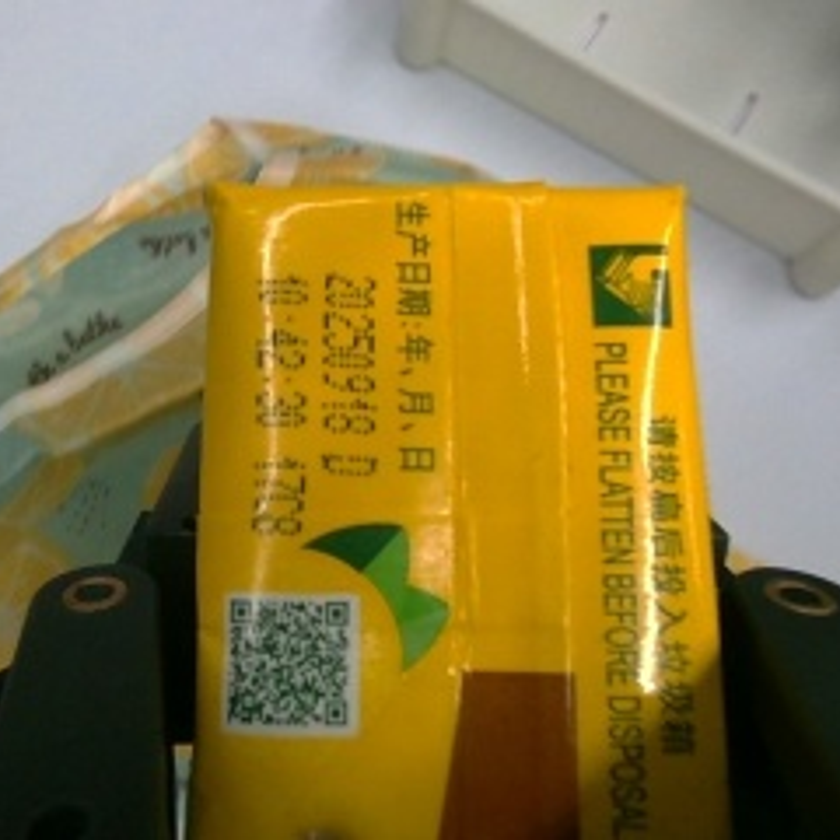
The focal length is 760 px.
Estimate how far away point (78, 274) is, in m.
0.177
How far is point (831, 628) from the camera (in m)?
0.068
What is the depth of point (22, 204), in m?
0.253
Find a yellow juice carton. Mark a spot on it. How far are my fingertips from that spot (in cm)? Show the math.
Where the fingertips would meet: pixel (397, 470), depth ≈ 11.4 cm
Yellow juice carton: pixel (460, 621), depth ≈ 6.9 cm
Ahead = object depth - fingertip depth = 6.9 - 11.4 = -4.5 cm
Right of the fingertips ≈ 0.2 cm
Down from the fingertips ≈ 1.1 cm
Straight-line distance = √(ahead² + right² + down²) = √((-4.5)² + 0.2² + 1.1²) = 4.6 cm
